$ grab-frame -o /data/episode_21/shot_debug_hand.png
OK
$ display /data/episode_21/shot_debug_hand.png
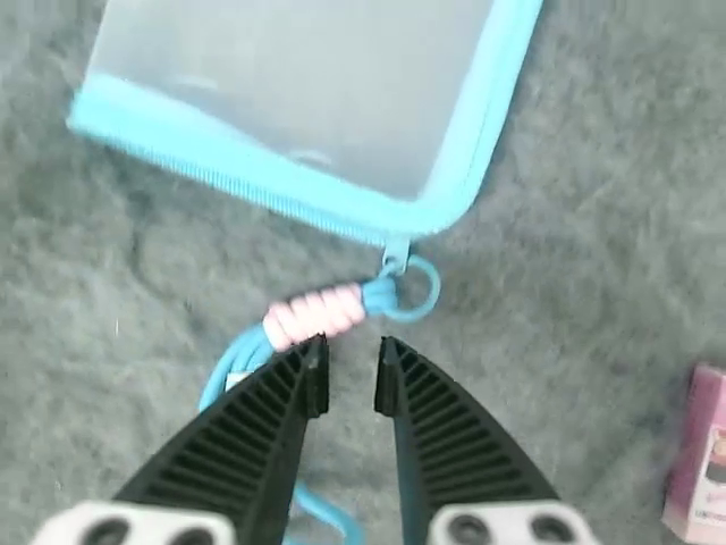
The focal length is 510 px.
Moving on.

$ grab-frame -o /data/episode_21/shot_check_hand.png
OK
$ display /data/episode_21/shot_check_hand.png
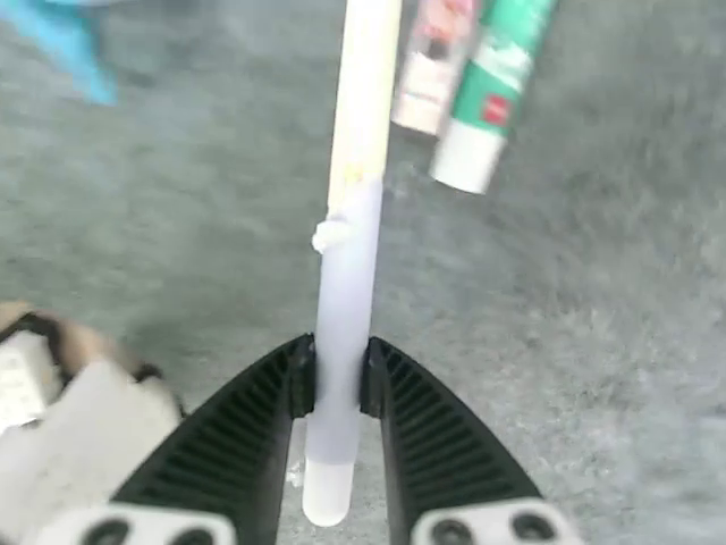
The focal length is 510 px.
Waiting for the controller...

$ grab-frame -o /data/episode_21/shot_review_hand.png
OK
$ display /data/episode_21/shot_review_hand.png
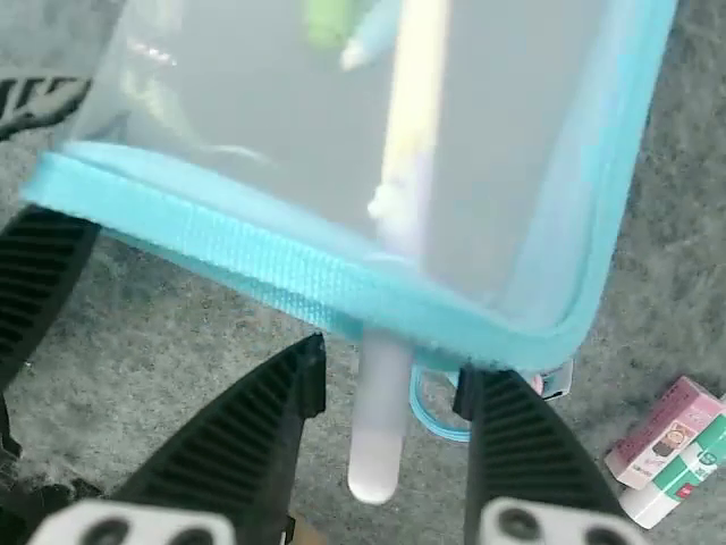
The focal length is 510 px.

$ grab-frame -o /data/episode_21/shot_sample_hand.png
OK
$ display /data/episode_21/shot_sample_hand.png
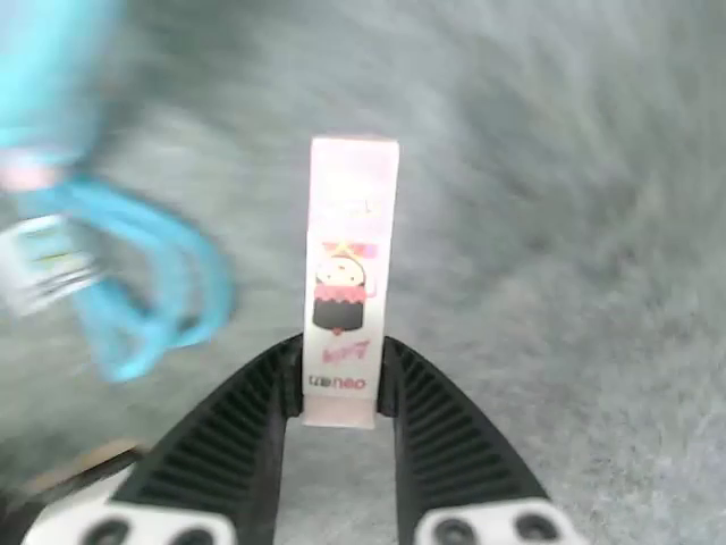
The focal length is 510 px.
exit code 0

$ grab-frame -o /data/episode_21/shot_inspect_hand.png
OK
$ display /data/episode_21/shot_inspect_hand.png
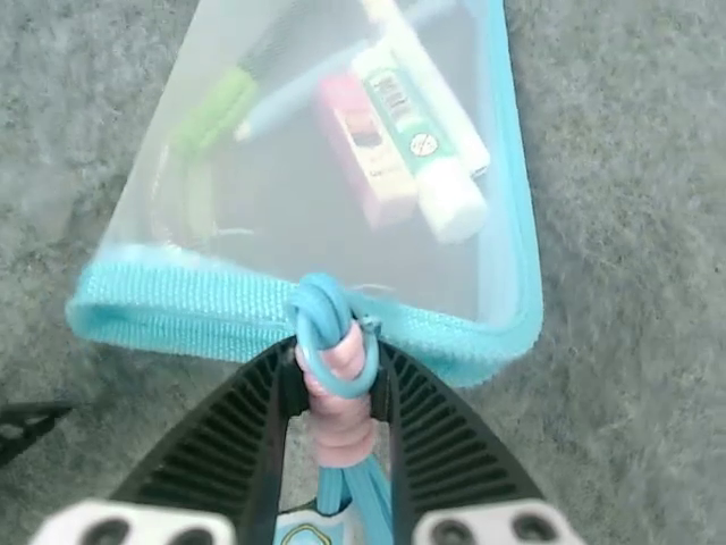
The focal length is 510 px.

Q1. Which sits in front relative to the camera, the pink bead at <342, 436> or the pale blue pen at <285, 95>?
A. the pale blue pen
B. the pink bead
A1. B.

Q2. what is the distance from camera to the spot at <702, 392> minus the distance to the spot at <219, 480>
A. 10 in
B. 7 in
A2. B.

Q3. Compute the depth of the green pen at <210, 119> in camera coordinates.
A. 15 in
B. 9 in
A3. B.

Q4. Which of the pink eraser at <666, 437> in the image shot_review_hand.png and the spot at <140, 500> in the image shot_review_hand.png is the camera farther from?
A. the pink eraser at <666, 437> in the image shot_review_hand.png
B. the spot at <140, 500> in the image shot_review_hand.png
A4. A.

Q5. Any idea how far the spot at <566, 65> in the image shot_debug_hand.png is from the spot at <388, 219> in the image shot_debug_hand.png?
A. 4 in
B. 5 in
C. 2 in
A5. A.

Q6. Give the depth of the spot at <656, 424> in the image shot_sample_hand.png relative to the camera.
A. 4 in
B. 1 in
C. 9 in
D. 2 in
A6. C.

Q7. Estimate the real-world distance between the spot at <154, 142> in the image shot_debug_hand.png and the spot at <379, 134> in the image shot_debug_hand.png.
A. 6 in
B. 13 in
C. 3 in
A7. C.

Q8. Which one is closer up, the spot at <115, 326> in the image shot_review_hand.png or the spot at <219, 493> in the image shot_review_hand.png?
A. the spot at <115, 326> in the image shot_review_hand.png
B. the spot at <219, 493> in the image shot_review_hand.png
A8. B.

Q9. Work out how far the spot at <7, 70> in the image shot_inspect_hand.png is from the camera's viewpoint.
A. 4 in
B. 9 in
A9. B.

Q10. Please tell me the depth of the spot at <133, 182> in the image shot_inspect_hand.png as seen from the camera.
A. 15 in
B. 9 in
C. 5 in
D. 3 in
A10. B.

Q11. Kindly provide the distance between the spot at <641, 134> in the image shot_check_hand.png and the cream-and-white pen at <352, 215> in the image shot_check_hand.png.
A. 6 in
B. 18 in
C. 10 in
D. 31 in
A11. A.

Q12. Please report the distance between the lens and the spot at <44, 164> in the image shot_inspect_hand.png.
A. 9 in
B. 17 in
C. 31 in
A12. A.

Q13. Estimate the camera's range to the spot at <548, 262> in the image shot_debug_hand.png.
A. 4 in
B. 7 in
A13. B.

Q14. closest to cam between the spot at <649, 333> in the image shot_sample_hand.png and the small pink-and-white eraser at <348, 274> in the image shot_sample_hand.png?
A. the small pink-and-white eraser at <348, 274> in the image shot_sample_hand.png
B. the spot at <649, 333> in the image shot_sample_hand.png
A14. A.

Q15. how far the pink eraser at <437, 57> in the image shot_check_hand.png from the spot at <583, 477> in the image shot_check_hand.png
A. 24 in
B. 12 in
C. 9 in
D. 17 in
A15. C.

